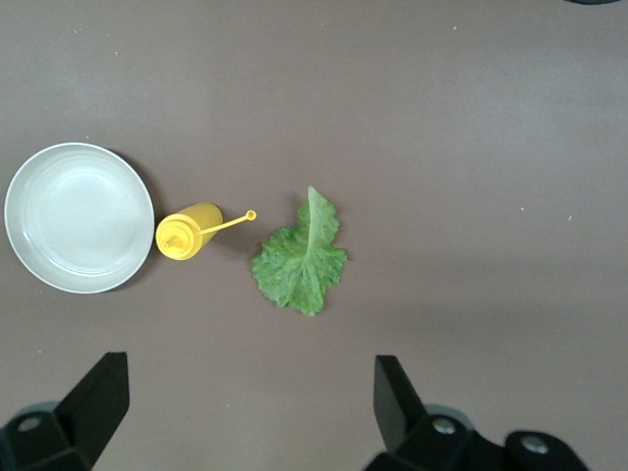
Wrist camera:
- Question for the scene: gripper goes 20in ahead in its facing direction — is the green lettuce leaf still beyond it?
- No.
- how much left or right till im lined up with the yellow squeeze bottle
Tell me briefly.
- Estimate: 3.3in to the left.
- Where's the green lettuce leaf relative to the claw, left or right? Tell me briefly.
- Right, that's it.
